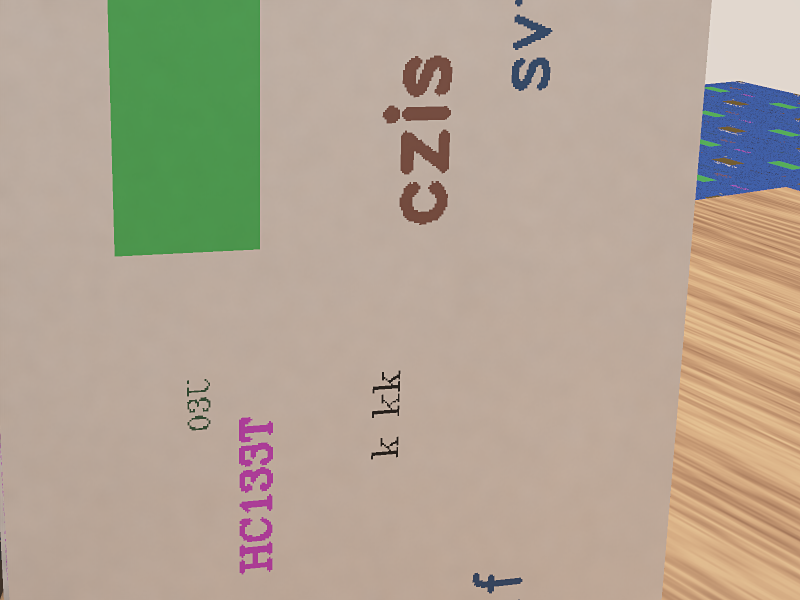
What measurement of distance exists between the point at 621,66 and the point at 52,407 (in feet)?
0.436

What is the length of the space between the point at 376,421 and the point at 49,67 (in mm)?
99

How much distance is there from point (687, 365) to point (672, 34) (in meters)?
0.340

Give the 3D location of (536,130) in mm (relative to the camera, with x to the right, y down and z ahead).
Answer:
(28, -34, 328)

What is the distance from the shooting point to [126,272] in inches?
12.36

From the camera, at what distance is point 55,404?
0.318m

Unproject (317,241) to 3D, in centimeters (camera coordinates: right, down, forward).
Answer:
(-1.6, -1.2, 32.3)

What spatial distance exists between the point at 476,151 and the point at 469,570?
9.4 centimetres

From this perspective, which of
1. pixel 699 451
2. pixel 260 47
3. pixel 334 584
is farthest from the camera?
pixel 699 451

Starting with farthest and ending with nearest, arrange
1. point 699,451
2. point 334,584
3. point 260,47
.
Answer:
1. point 699,451
2. point 334,584
3. point 260,47

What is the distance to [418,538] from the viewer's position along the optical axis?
13.75 inches

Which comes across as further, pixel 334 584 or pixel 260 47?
pixel 334 584

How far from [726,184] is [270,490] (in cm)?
430.7

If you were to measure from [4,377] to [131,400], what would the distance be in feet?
0.083

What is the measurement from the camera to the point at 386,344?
1.094 feet

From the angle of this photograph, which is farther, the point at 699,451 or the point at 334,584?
the point at 699,451

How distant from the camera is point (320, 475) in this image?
0.338 metres

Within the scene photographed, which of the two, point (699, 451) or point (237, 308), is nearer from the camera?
point (237, 308)

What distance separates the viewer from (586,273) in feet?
1.119

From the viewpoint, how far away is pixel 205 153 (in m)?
0.311

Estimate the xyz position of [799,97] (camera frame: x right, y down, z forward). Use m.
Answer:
(1.448, -0.734, 5.862)

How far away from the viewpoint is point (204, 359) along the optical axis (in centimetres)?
32.4

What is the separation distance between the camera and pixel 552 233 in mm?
336
